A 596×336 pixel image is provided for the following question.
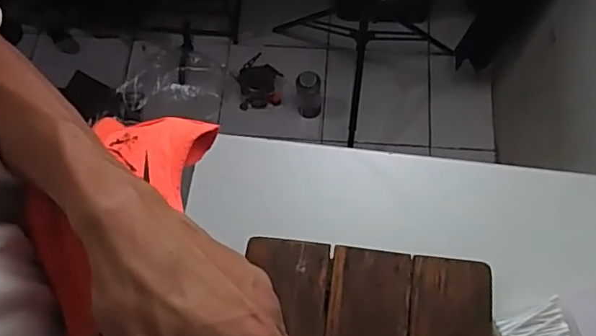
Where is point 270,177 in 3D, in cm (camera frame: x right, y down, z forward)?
(-3.6, 1.1, 72.2)

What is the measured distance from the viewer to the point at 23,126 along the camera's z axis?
0.292m

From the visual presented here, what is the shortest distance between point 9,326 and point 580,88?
3.489 feet

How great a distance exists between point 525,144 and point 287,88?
27.37 inches

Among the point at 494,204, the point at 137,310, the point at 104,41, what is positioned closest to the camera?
the point at 137,310

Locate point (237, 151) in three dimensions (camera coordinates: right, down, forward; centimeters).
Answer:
(-8.0, -2.2, 72.0)

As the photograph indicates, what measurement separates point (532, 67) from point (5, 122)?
123.3 cm

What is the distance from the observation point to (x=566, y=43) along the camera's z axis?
1.137 m

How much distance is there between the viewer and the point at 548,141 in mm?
1107

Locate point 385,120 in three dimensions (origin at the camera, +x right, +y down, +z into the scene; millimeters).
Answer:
(249, -137, 1553)

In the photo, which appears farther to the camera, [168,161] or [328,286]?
[328,286]

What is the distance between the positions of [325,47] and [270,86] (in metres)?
0.220

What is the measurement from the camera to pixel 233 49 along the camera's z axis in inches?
65.34

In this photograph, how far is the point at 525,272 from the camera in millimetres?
716

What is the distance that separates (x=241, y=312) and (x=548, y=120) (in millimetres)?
1041

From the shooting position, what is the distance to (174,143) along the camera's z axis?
0.364m

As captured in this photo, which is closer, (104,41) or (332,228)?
(332,228)

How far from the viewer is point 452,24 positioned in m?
1.599

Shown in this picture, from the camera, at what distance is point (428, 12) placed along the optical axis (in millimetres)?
1574

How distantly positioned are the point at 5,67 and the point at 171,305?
0.175 m

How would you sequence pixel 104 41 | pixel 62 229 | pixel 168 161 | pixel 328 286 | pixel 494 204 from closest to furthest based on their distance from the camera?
pixel 62 229
pixel 168 161
pixel 328 286
pixel 494 204
pixel 104 41

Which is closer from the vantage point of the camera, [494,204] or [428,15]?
[494,204]

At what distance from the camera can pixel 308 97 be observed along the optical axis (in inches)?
57.10
